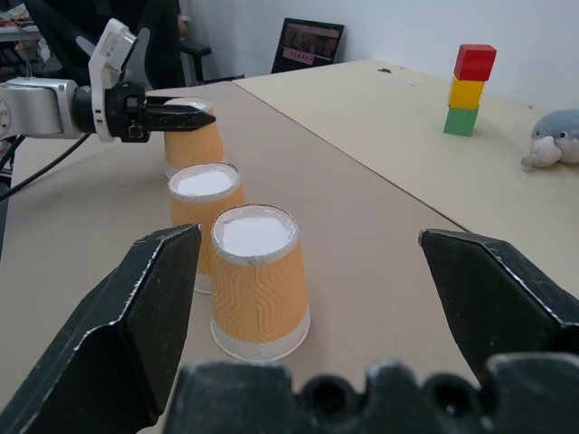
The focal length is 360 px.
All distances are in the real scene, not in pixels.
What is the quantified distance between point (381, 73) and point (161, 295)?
33.84 inches

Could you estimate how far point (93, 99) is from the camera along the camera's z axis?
35.2 cm

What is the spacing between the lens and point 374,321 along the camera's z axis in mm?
259

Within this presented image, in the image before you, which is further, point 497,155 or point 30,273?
point 497,155

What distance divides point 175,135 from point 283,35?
988mm

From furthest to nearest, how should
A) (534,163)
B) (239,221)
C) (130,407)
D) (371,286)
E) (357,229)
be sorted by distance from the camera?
(534,163) > (357,229) > (371,286) > (239,221) > (130,407)

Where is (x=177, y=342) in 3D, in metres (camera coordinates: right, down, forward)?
(-0.024, 0.029, 0.078)

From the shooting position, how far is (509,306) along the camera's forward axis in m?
0.067

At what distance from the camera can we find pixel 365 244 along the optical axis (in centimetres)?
33.1

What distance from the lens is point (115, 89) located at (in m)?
0.358

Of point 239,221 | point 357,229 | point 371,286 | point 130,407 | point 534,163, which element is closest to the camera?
point 130,407

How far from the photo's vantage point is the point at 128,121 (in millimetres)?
366

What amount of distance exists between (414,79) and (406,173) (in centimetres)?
44.0

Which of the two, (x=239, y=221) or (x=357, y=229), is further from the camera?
(x=357, y=229)

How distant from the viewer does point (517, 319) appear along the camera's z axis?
6.5 centimetres

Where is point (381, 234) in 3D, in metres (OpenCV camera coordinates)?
(0.090, 0.022, 0.343)

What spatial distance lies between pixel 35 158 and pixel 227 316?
0.399m

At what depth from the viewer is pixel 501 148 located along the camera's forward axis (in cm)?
49.1

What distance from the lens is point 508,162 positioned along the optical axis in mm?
459

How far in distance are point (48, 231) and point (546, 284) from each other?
39.2 centimetres

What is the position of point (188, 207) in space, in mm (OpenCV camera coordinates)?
(-70, -3, 256)

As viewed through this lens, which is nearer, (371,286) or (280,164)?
(371,286)
